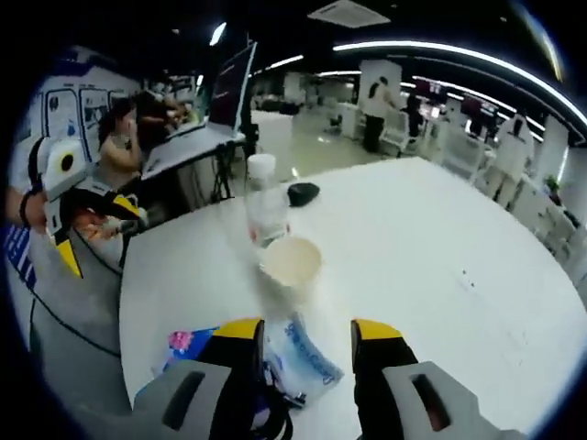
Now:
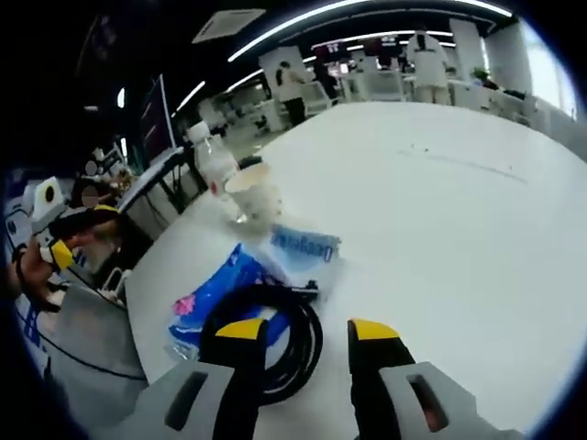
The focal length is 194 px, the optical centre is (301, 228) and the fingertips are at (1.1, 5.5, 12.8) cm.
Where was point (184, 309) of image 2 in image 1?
[180, 344]
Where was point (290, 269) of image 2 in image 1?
[291, 369]
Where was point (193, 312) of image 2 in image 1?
[188, 351]
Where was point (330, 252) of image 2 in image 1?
[331, 379]
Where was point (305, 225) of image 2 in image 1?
[322, 336]
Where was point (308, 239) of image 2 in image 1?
[318, 360]
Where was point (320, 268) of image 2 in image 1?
[316, 383]
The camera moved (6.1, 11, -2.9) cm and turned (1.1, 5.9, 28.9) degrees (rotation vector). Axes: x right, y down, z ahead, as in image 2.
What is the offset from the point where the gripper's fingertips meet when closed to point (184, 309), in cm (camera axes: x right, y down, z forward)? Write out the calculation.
Match in image 1: (180, 344)
Lens distortion: too large to triangulate
Estimated depth ≈ 18.7 cm
Right of the camera ≈ -14.0 cm
Down from the camera ≈ 9.6 cm
From the fingertips = (right, down, depth) − fingertips = (-14.0, 9.6, 18.7) − (1.1, 5.5, 12.8) = (-15.1, 4.1, 5.9) cm
Between the fingers? no
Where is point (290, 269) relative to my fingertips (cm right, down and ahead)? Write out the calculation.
Match in image 1: (291, 369)
Lens distortion: too large to triangulate
Estimated depth ≈ 20.4 cm
Right of the camera = (x − centre x) × depth / focal length = (290 − 301) × 20.4 / 194 = -1.2 cm
Down from the camera = (y − centre y) × depth / focal length = (269 − 228) × 20.4 / 194 = 4.3 cm
From the fingertips = (right, down, depth) − fingertips = (-1.2, 4.3, 20.4) − (1.1, 5.5, 12.8) = (-2.3, -1.2, 7.6) cm
Between the fingers? no
